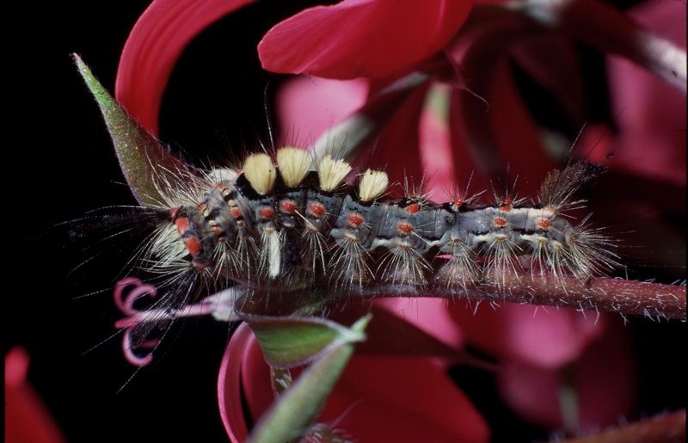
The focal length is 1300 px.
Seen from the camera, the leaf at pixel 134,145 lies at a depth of 8 cm.
